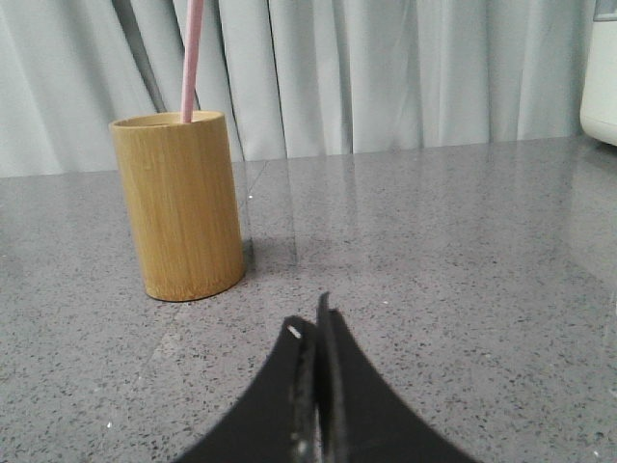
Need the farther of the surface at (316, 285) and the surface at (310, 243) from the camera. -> the surface at (310, 243)
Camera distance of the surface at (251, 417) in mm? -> 72 millimetres
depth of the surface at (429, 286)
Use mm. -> 343 millimetres
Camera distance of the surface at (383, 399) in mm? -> 77 millimetres
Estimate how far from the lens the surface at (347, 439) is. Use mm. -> 66 millimetres
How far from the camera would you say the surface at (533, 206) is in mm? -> 474 millimetres
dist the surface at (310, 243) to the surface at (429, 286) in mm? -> 129 millimetres
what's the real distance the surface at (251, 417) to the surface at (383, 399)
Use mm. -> 21 millimetres
